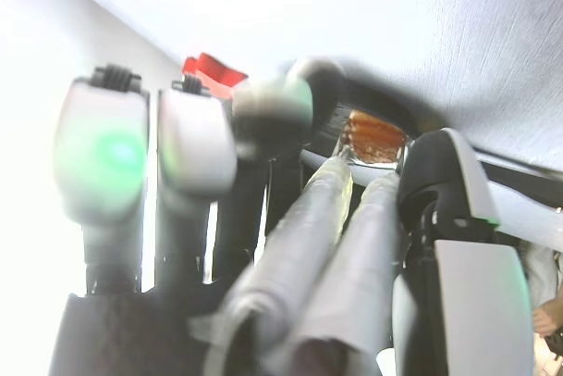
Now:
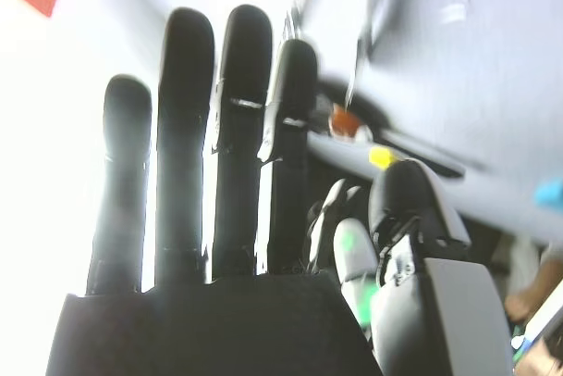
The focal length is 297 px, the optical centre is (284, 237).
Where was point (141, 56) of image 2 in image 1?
[37, 60]
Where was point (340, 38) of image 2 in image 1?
out of view
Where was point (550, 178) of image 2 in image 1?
out of view
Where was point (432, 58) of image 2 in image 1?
out of view
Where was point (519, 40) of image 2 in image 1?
out of view
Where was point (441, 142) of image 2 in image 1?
[551, 173]
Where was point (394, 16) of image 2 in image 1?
out of view
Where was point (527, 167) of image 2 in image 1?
out of view
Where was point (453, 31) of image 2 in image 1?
out of view
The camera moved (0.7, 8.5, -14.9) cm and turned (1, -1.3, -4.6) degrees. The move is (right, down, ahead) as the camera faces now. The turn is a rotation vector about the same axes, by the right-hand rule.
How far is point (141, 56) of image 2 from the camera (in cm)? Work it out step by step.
Match in image 1: (37, 60)
Lens distortion: too large to triangulate
Depth by eye ≈ 37.8 cm
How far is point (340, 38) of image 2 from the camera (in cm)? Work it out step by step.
Match in image 1: out of view, so can't triangulate
Depth by eye ≈ 23.7 cm
